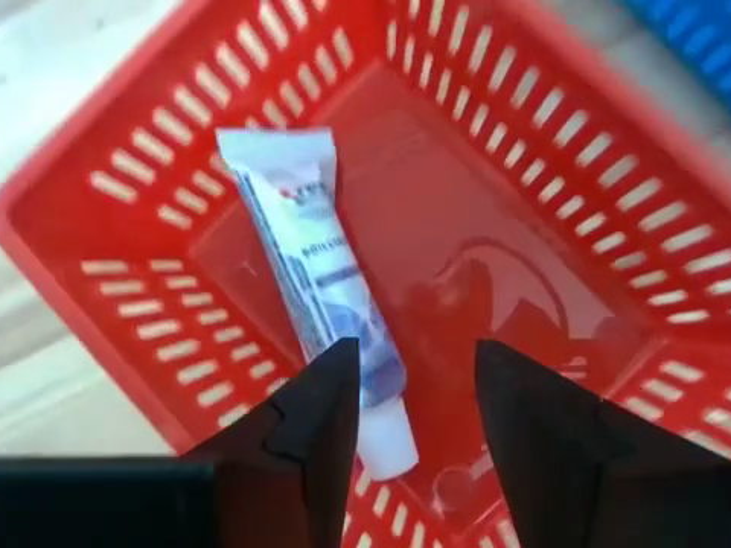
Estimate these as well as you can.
Operator: How close are the fingertips to the red bin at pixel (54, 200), distance-wise?
A. 92 millimetres
B. 157 millimetres
Robot: A
Operator: In image terms, is the white toothpaste tube left of the end effector?
A. Yes
B. No
Robot: A
Operator: Tell me the along-axis distance from the gripper's tips to the white toothpaste tube.
A. 68 millimetres
B. 25 millimetres
C. 41 millimetres
Robot: B
